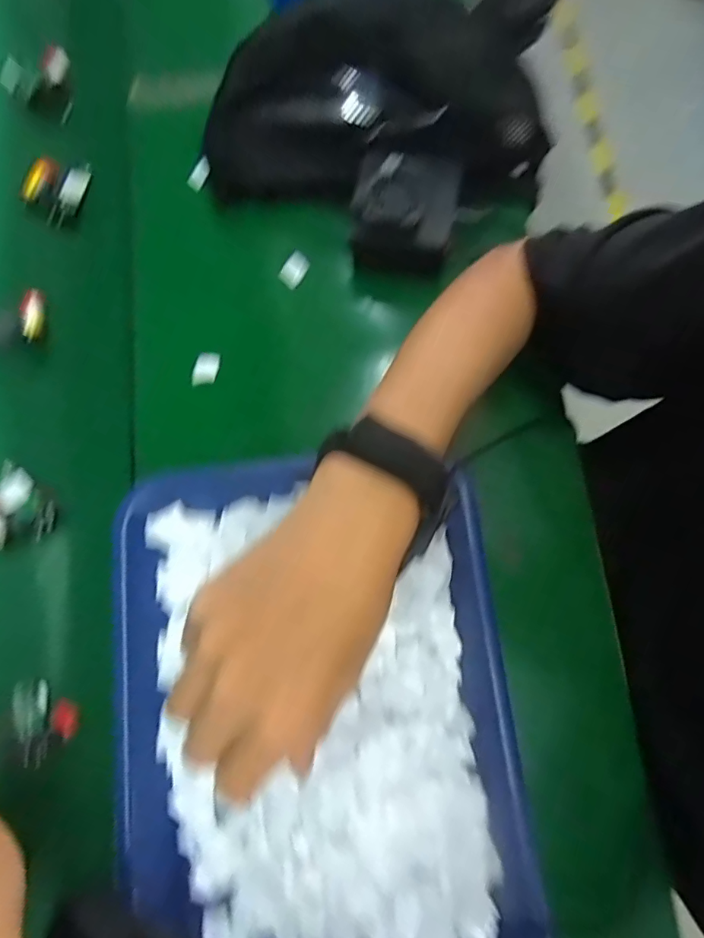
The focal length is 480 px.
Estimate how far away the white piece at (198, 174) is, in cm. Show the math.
Opposite edges: (207, 159), (190, 188)
Physical size ≈ 3.0 cm
Apparent size = √((207 − 190)² + (188 − 159)²) = 34 px
Distance from the camera = focal length × physical size ÷ apparent size = 480 × 3.0 ÷ 34 = 42.4 cm
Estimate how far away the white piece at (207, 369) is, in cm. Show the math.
Opposite edges: (205, 352), (205, 385)
Physical size ≈ 2.7 cm
Apparent size = 385 − 352 = 33 px
Distance from the camera = focal length × physical size ÷ apparent size = 480 × 2.7 ÷ 33 = 39.3 cm
